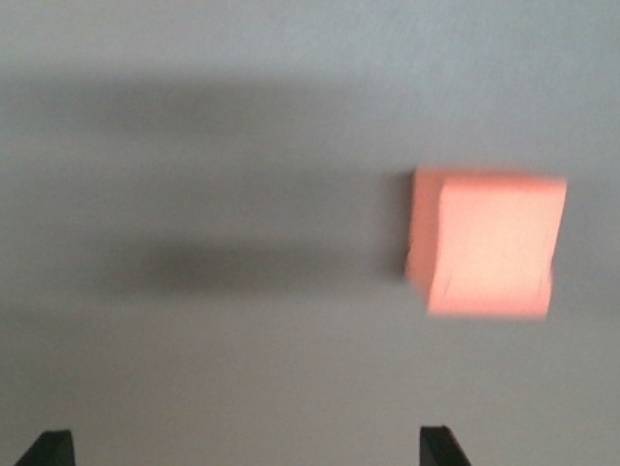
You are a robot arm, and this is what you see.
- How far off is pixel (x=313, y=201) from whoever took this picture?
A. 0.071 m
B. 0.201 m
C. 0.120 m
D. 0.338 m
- D. 0.338 m
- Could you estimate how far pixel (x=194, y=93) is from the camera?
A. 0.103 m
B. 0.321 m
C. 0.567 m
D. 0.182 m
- B. 0.321 m
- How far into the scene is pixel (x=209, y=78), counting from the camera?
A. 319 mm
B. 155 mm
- A. 319 mm
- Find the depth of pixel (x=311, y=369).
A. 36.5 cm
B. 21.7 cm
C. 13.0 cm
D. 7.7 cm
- A. 36.5 cm
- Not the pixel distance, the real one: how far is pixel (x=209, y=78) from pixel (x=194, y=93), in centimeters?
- 1.2 cm.
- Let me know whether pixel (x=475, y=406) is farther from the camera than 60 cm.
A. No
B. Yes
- A. No
